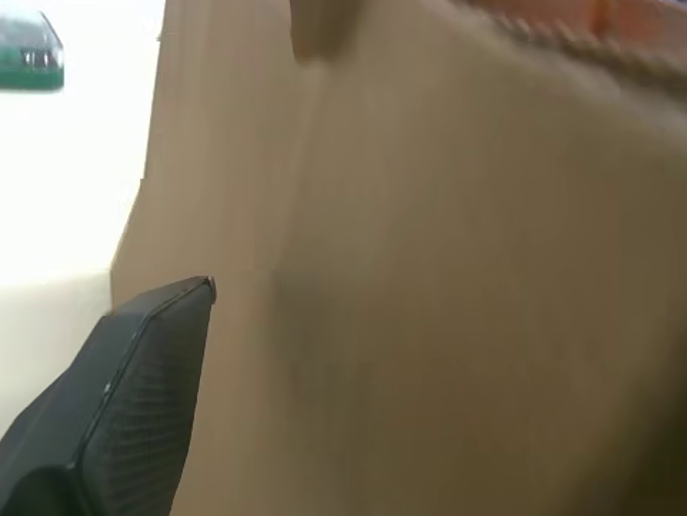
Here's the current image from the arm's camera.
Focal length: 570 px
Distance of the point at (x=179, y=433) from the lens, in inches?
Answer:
approximately 3.1 in
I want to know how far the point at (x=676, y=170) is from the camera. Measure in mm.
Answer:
approximately 63 mm
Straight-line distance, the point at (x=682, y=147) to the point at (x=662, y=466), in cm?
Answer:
approximately 3.8 cm
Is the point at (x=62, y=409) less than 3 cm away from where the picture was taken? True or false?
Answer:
false
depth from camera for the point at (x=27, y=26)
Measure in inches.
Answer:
approximately 19.0 in
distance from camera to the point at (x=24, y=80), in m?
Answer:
approximately 0.425 m
